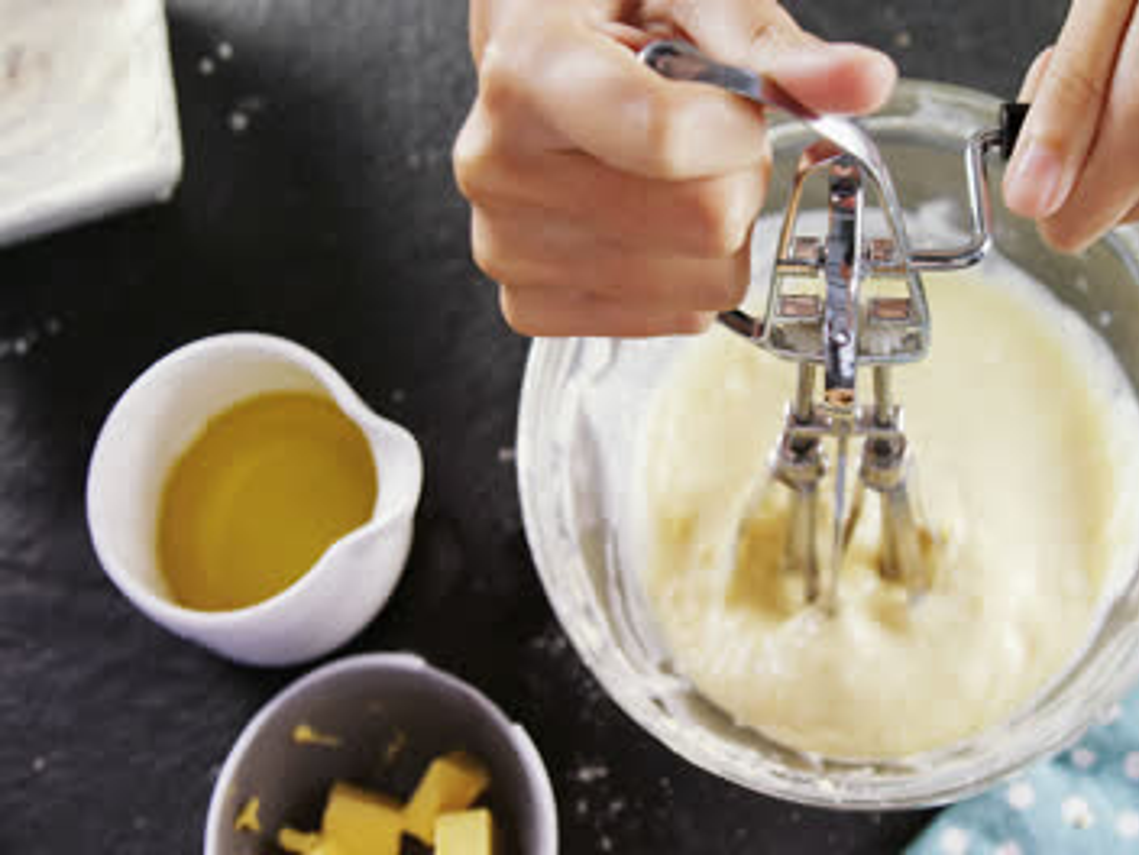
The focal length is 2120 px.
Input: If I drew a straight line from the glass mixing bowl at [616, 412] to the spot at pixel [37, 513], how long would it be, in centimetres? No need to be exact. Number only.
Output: 19
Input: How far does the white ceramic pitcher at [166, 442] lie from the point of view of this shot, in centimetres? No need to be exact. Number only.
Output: 66
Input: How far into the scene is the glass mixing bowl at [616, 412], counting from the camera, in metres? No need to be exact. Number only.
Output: 0.69
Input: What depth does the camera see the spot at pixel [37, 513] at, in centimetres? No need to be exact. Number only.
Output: 69
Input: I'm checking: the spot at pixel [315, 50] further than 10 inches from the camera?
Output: yes
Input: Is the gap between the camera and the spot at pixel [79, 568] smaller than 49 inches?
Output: yes
